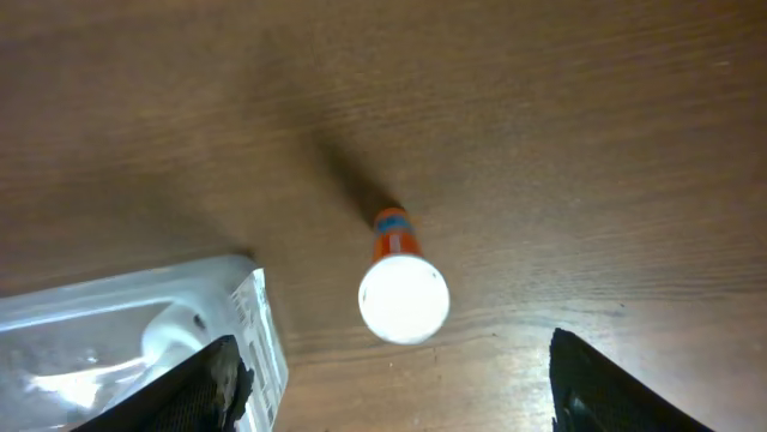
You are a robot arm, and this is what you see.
Query: How far away along the pointing direction is the tube near 404,294 from the gripper fingertips? In inches, please. Just the number.
Result: 2
